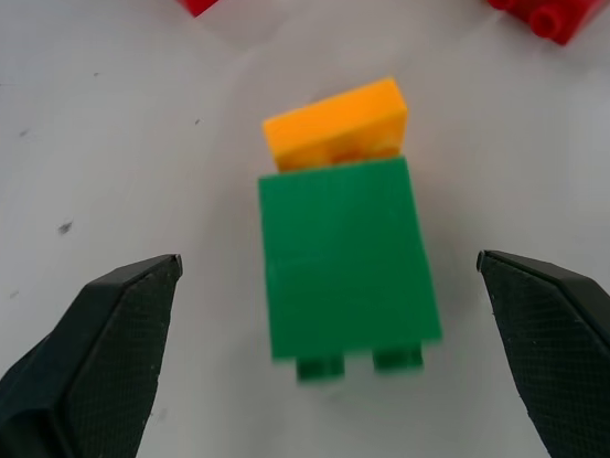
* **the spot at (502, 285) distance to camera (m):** 0.092
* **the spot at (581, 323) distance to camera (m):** 0.067
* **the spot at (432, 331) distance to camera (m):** 0.087
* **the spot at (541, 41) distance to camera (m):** 0.134
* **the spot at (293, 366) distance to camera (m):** 0.103
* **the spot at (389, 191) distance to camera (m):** 0.099
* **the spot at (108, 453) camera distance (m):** 0.067
